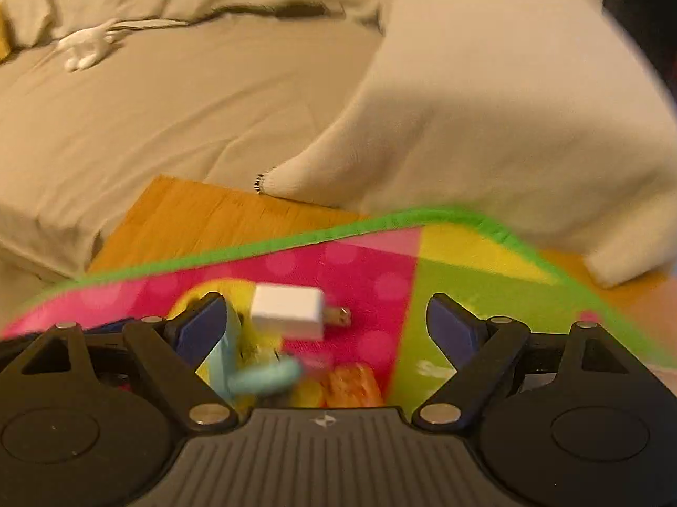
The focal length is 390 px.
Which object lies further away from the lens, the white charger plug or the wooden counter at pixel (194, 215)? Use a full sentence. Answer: Between the wooden counter and the white charger plug, the one that lies farther from the camera is the wooden counter.
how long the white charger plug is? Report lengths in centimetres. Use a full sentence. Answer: At its longest, the white charger plug measures roughly 6 cm.
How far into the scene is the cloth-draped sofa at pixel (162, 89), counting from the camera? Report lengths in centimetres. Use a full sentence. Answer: The estimated depth of the cloth-draped sofa from the camera is 60 cm.
